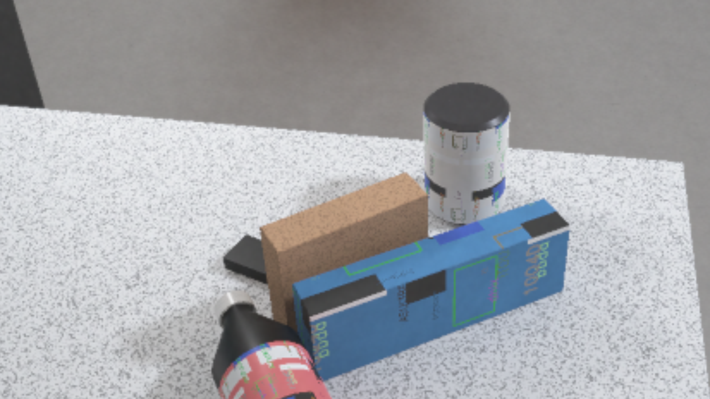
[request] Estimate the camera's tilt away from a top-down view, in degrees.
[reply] 51
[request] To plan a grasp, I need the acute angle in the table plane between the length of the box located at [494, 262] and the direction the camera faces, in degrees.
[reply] 69
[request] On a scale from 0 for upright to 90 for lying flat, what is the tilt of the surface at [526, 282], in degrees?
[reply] 0
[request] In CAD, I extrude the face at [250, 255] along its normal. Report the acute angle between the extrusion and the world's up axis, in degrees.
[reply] 0
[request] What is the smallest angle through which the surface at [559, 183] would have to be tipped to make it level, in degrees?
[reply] 0
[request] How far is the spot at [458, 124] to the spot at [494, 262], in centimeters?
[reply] 12.6
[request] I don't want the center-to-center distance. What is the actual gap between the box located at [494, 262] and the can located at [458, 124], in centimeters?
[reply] 6.4
